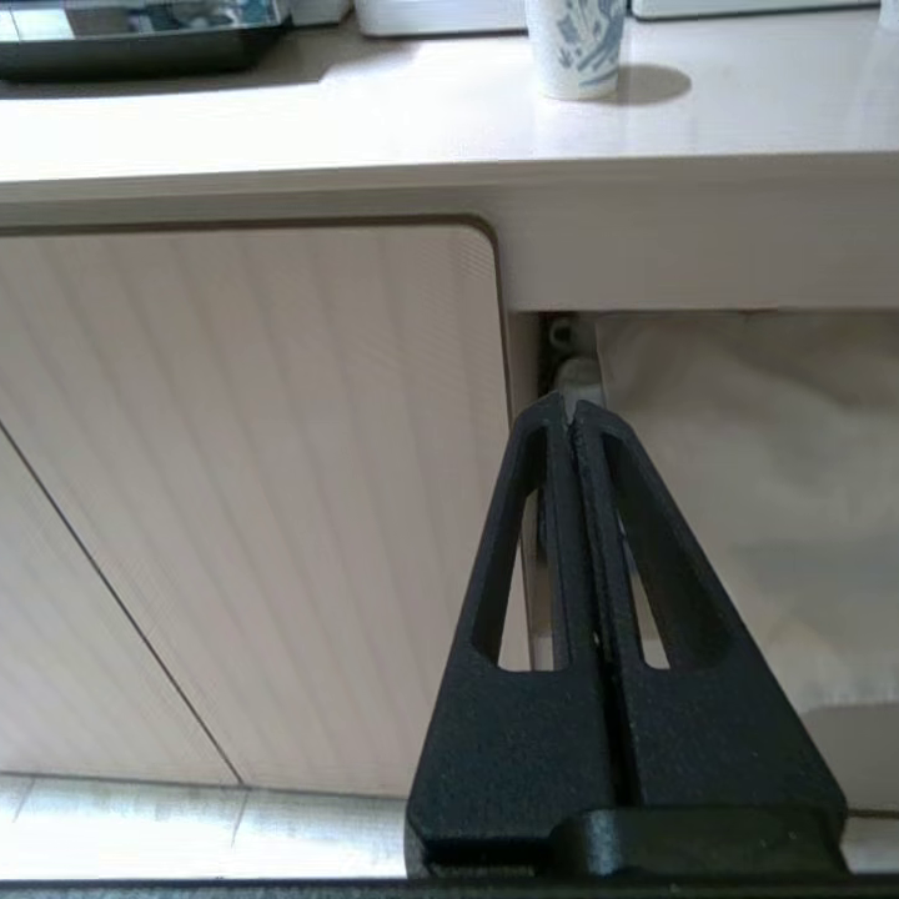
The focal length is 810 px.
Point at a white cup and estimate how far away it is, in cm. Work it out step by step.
Pixel: (583, 39)
Edge pixels: (532, 49), (618, 49)
Apparent size = 618 - 532 = 86 px
Real size ≈ 5.3 cm
Distance = focal length * real size / apparent size = 810 * 5.3 / 86 = 49.9 cm
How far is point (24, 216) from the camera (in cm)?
52.1
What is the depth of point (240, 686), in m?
0.90
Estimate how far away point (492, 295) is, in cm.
51.9
